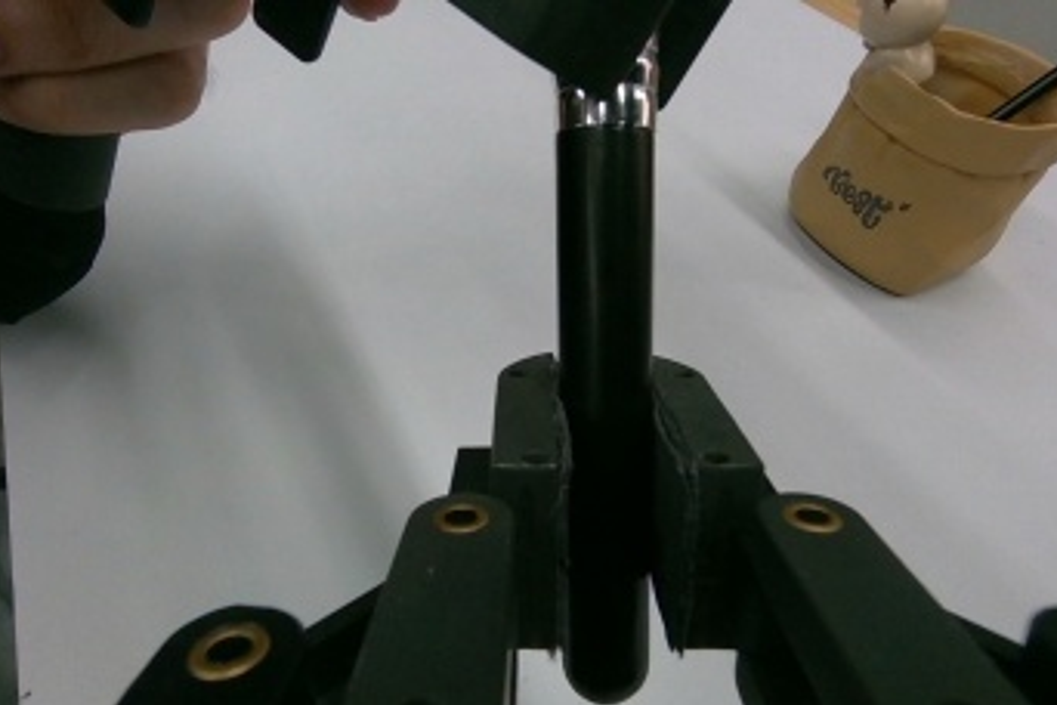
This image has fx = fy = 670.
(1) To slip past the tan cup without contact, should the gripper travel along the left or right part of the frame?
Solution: left
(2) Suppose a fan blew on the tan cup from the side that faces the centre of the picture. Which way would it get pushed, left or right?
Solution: right
